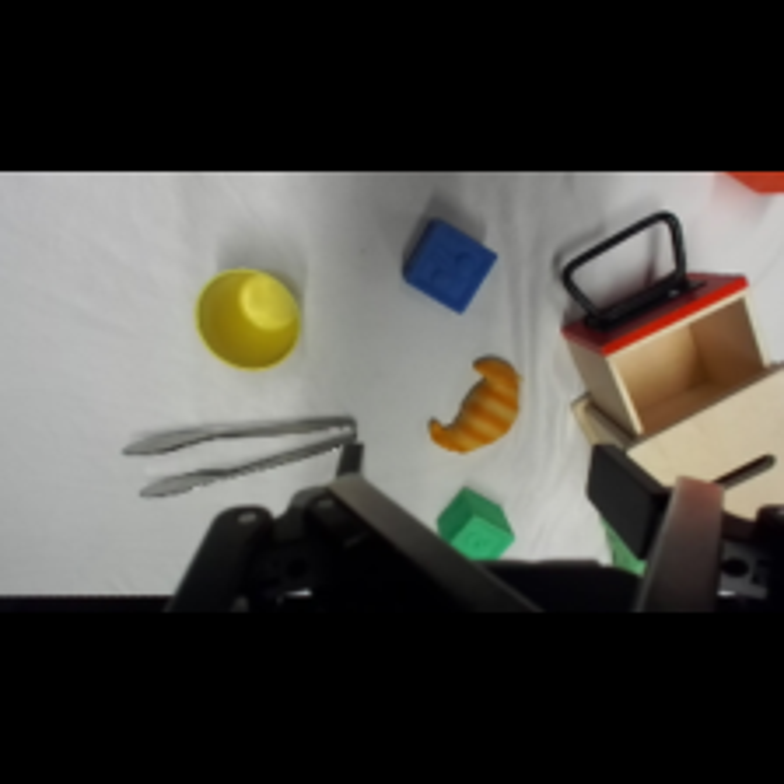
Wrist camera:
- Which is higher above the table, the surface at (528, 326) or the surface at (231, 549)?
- the surface at (231, 549)
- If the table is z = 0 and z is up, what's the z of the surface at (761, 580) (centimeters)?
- 34.0 centimeters
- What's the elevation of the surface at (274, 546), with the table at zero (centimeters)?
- 33.2 centimeters
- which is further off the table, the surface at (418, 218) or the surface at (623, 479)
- the surface at (623, 479)
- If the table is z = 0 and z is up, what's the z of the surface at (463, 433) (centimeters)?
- 2.2 centimeters
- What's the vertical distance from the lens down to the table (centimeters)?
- 41.4 centimeters
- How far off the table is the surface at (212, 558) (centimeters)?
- 34.3 centimeters
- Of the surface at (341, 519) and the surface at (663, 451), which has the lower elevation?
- the surface at (663, 451)
